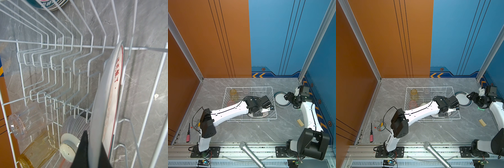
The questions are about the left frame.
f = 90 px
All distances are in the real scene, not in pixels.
The Euclidean distance from the point at (56,152) to the point at (46,137) measures 0.131 meters.
From the viewpoint of this photo, the point at (46,137) is 0.331 meters away.
The real-world distance between the point at (132,102) and the point at (93,146) is approximately 0.167 meters.
In camera coordinates, the point at (158,64) has a depth of 0.163 meters.
The z-distance from the camera to the point at (56,152) is 0.412 meters.
The direct distance between the point at (137,30) and the point at (144,48) works out to 0.032 meters.
In camera coordinates, the point at (144,48) has a depth of 0.167 meters.
